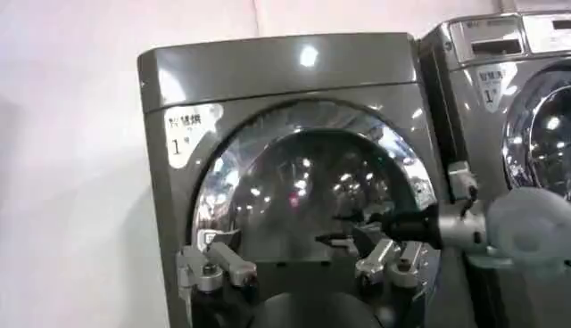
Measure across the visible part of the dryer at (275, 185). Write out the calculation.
True size ≈ 63.6 cm
Endpoints: (154, 196), (441, 172)
Size in the image = √((441 - 154)² + (196 - 172)²) = 288 px
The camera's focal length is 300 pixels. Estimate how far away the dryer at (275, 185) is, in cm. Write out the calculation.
Distance = focal length · true size / size in the image = 300 · 63.6 / 288 = 66.2 cm
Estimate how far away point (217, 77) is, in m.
0.613
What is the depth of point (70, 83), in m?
1.232
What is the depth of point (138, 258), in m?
1.189
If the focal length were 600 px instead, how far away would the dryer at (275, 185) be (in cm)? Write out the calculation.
Distance = focal length · true size / size in the image = 600 · 63.6 / 288 = 132.5 cm
